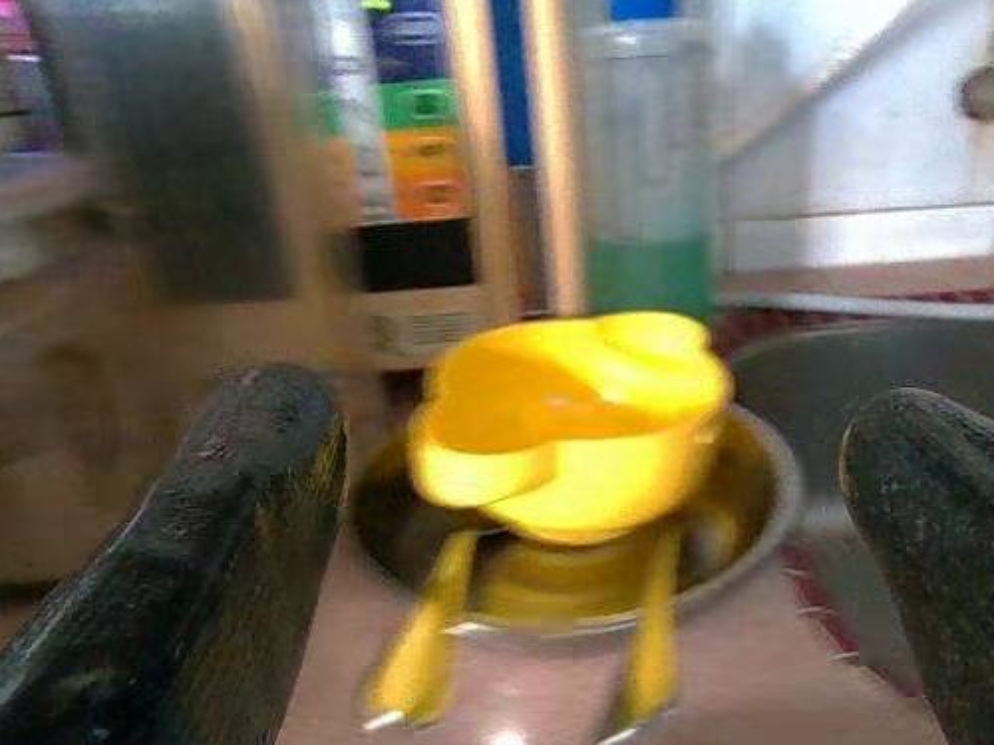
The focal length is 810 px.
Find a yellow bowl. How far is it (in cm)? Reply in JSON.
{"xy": [561, 444], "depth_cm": 25.4}
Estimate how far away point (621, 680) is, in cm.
23.8
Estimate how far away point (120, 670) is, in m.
0.056
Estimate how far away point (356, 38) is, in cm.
33.2
